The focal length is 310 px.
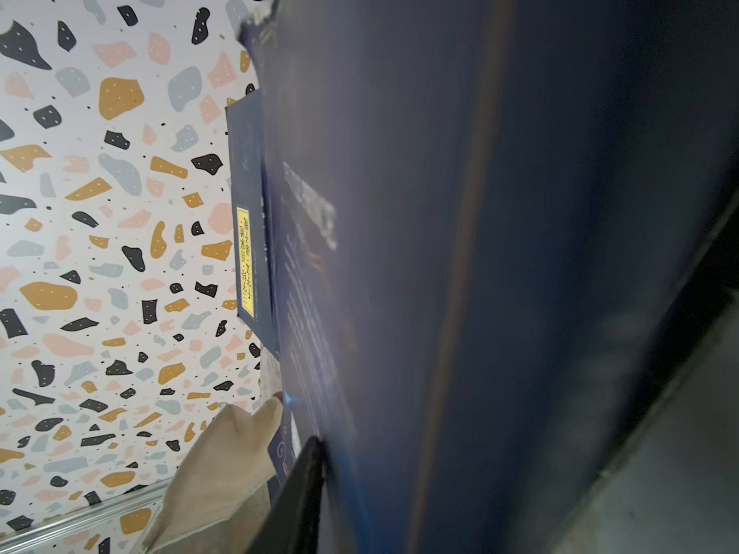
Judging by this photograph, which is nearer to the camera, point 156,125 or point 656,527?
point 656,527

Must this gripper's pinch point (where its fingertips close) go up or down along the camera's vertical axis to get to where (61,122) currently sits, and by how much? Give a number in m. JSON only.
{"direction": "up", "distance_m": 0.239}

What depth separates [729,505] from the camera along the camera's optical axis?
74 mm

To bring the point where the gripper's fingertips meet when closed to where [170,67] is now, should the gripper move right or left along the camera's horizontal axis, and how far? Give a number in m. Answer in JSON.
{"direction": "left", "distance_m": 0.272}

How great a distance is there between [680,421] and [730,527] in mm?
23

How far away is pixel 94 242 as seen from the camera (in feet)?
1.573

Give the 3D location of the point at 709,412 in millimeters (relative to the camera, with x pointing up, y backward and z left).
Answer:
(-29, -73, -79)

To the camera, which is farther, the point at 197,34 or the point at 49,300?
the point at 49,300

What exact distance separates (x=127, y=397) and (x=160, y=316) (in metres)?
0.205

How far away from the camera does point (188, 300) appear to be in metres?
0.597

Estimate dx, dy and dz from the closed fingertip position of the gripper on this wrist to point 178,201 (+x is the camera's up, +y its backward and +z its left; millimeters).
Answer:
(166, -409, 313)

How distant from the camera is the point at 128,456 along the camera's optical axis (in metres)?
0.718

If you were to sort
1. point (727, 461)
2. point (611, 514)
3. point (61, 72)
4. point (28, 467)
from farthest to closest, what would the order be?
point (28, 467) → point (61, 72) → point (611, 514) → point (727, 461)

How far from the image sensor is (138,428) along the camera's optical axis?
2.268 feet

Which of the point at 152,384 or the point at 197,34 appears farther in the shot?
the point at 152,384

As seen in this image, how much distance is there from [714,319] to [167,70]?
0.566m

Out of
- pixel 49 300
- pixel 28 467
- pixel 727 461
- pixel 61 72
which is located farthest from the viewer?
pixel 28 467

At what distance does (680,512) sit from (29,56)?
63.2 cm

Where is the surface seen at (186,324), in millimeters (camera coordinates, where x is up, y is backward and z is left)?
(-91, -621, 371)

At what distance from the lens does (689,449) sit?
78mm

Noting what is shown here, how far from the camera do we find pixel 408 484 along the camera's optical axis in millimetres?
76

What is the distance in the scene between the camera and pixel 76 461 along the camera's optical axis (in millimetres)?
658

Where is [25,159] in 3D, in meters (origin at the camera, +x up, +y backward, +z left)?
(0.145, -0.398, 0.454)

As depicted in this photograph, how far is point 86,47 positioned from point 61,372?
20.18 inches

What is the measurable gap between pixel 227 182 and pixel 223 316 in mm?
270

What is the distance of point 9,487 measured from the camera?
616 millimetres

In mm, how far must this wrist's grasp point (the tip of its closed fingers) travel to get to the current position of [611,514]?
77
